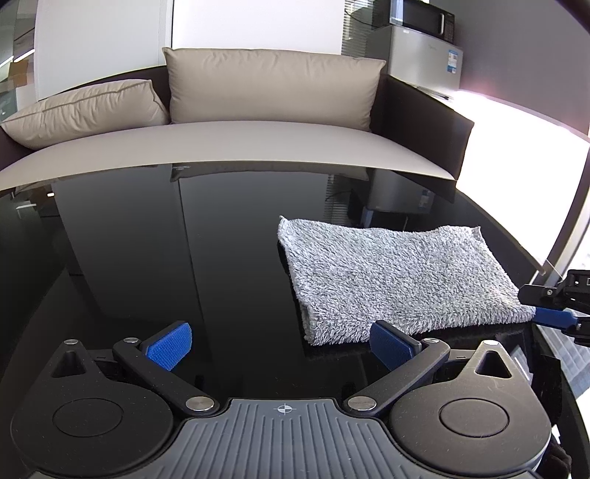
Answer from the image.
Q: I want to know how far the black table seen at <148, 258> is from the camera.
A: 258 mm
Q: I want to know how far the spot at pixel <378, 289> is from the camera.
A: 229 mm
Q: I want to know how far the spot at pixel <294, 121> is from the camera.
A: 1105 mm
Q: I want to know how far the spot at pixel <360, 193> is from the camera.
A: 402 mm
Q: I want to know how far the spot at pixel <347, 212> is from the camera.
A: 348 mm
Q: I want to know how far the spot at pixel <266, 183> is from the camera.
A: 407 mm
